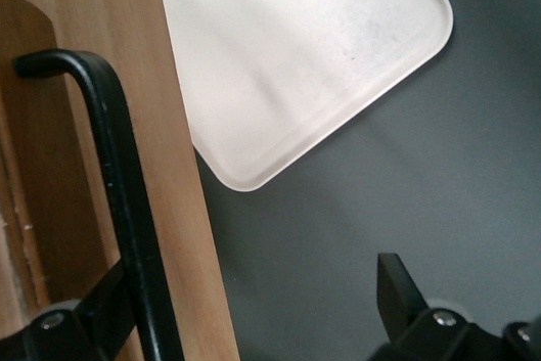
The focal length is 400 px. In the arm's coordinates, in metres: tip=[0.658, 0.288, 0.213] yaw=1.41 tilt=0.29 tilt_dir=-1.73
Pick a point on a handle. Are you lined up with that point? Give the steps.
Handle: at (119, 187)
Going straight down, the gripper lands at: (341, 150)
Error right in the picture ≈ -0.028 m
Error up in the picture ≈ 0.040 m (measured parallel to the ground, though from here the point appears below the landing spot)
Picture right, in the arm's axes = (cos(yaw), sin(yaw)) = (cos(1.41), sin(1.41)) = (0.160, 0.987)
Picture up, in the arm's axes = (-sin(yaw), cos(yaw)) = (-0.987, 0.160)
Move = error right × picture right + error up × picture up = -0.028 × (0.160, 0.987) + 0.040 × (-0.987, 0.160) = (-0.044, -0.021) m
New position = tip + move = (0.658, 0.288) + (-0.044, -0.021) = (0.614, 0.267) m
Length of the move = √((-0.044)² + (-0.021)²) = 0.049 m
Lined up (within 0.02 m)? 0.049 ≥ 0.02, so no
